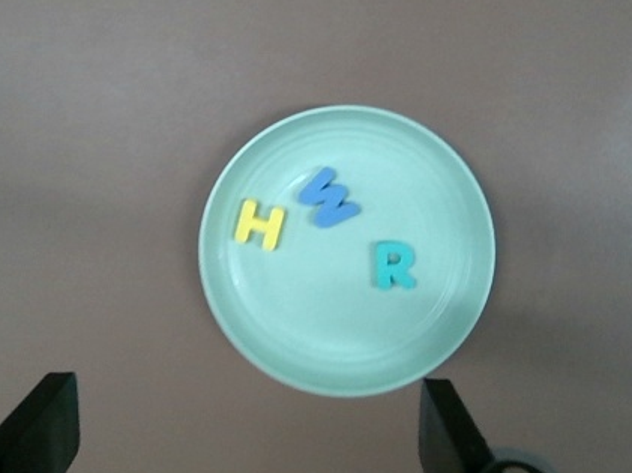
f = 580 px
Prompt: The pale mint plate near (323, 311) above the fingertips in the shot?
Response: Yes.

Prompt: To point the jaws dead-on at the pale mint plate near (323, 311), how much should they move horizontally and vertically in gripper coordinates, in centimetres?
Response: 3.6 centimetres to the right, 5.0 centimetres down.

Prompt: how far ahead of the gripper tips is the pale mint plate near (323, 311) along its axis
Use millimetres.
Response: 252 millimetres.

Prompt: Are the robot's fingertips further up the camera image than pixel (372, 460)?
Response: Yes.

